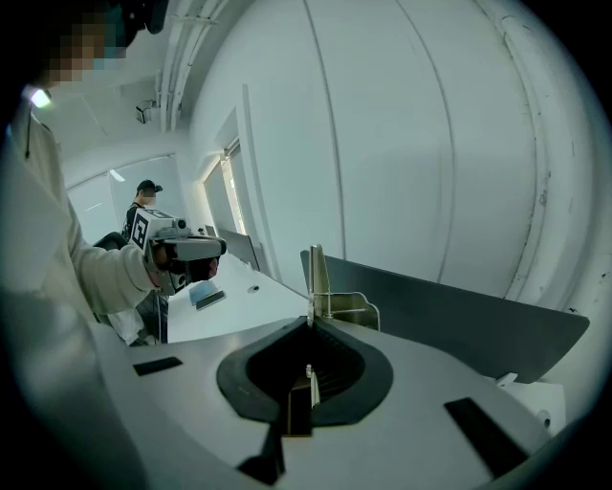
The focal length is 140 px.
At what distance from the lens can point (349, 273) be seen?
0.359m

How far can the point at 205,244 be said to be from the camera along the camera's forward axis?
0.647 ft

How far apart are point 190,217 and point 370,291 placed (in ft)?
9.385

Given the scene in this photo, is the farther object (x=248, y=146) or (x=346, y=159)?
(x=248, y=146)

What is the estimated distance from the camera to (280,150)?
1.723 feet

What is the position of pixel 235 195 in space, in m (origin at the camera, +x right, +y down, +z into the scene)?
(-0.772, -0.539, 1.412)

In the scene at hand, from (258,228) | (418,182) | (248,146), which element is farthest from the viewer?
(258,228)

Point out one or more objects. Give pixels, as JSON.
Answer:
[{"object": "person", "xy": [143, 203]}]

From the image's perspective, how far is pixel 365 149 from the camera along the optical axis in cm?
32.8

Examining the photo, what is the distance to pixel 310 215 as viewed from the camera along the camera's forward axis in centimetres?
54.7

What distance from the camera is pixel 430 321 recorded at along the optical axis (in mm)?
237

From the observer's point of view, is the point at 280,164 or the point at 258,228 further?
the point at 258,228

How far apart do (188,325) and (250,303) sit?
12.47 inches

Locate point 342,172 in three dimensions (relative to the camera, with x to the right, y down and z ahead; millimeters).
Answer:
(105, -219, 398)

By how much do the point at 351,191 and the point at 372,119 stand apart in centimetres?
20.9

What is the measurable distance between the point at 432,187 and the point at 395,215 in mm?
117

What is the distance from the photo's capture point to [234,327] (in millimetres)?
496

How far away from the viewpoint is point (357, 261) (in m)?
0.478
